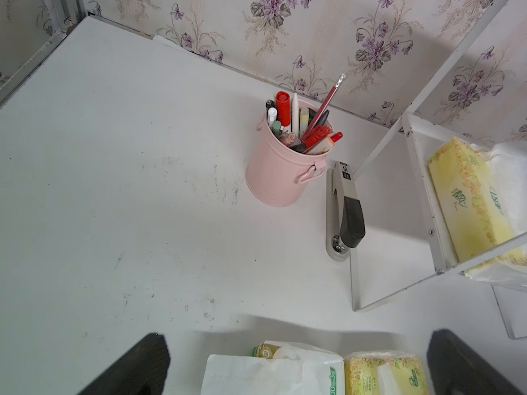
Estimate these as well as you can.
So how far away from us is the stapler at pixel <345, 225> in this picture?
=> 37.1 cm.
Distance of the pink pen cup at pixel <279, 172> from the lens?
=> 34.8 cm.
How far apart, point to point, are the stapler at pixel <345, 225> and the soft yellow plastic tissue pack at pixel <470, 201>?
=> 16.1 cm.
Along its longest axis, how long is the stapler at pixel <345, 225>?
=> 14.4 cm.
